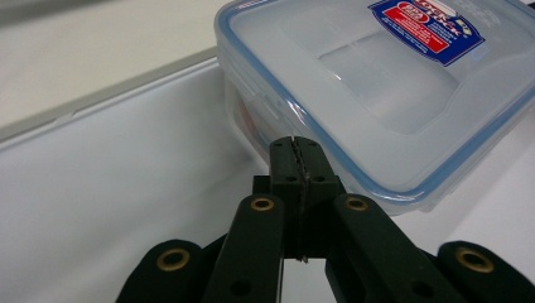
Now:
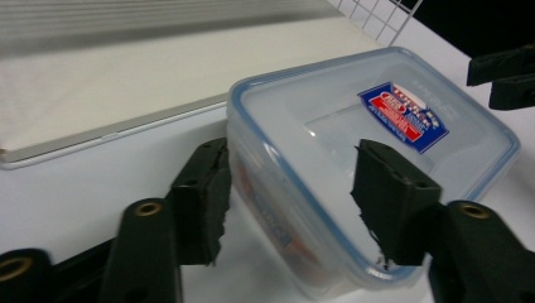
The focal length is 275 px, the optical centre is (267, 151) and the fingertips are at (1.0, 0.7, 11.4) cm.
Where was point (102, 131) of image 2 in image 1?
[56, 114]
